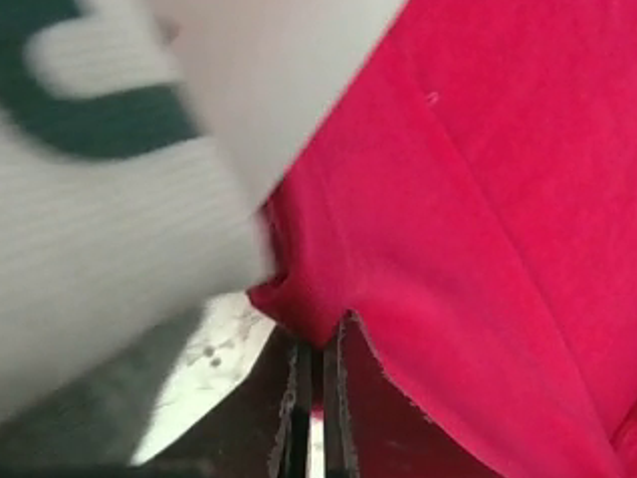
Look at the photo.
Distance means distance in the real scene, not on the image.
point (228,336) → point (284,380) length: 13 centimeters.
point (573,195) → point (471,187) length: 7 centimeters.
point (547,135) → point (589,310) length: 11 centimeters.
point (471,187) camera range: 29 centimeters.
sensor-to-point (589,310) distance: 38 centimeters.
